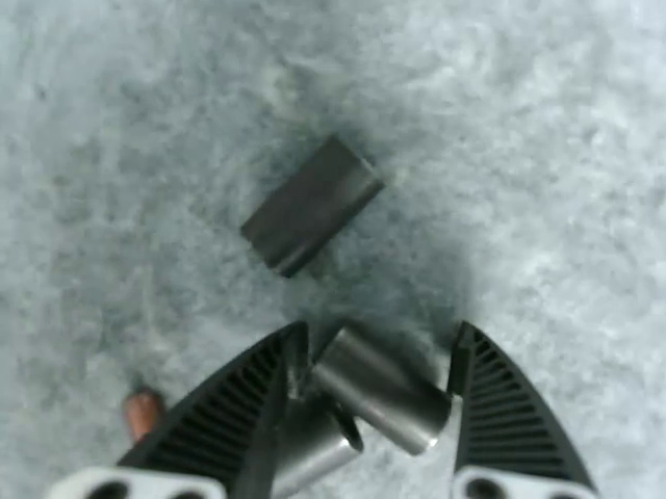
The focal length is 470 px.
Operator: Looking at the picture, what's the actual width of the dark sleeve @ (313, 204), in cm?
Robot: 1.6 cm.
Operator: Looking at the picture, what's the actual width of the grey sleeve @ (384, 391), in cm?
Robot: 1.5 cm.
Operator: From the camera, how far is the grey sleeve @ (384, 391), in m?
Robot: 0.106 m.
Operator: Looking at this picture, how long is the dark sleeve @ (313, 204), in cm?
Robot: 3.2 cm.
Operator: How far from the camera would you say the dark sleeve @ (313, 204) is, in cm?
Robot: 10.6 cm.
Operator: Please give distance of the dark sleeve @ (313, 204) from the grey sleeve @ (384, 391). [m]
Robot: 0.045 m.
